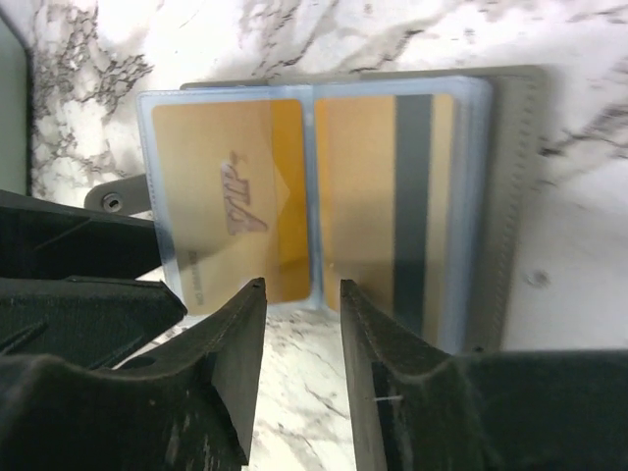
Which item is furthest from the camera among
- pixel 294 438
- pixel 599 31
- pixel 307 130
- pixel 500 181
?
pixel 294 438

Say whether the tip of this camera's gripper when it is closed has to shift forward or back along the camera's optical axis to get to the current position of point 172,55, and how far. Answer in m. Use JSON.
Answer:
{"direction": "forward", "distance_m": 0.044}

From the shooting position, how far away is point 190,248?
0.492 ft

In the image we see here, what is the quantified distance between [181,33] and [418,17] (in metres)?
0.12

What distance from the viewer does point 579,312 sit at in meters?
0.12

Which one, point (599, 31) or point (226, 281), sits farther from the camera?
point (226, 281)

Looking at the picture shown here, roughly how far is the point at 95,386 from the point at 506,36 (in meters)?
0.12

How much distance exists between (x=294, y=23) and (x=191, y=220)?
8.5 cm

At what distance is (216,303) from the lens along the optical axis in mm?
159

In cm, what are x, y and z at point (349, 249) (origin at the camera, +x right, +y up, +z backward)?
(1.2, -0.4, -14.4)

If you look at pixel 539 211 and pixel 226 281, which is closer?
pixel 539 211

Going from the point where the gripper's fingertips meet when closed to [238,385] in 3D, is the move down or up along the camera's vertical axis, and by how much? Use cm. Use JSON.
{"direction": "down", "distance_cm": 1.9}

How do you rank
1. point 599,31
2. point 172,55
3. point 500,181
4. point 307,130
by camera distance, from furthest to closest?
point 172,55 > point 307,130 > point 500,181 > point 599,31

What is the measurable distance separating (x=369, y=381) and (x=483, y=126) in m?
0.08

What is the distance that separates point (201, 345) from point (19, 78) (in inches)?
12.85

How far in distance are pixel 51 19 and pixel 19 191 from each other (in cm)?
18.7

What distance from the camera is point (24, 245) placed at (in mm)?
138

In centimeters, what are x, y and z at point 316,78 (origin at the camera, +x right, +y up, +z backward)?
(0.0, 6.1, -14.7)

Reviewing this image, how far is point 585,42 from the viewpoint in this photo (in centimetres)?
9.7

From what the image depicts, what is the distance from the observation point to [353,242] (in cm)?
14.2

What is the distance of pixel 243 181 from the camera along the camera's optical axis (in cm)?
14.3

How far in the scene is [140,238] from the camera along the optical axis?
151mm

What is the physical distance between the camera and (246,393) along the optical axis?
0.11m

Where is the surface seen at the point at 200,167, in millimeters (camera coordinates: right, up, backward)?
(-42, 26, -139)

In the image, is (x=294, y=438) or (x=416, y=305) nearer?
(x=416, y=305)

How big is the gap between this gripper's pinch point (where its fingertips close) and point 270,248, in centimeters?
2.1

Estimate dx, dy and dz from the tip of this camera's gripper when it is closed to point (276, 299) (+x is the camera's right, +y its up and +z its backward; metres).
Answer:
(-0.011, -0.007, -0.014)
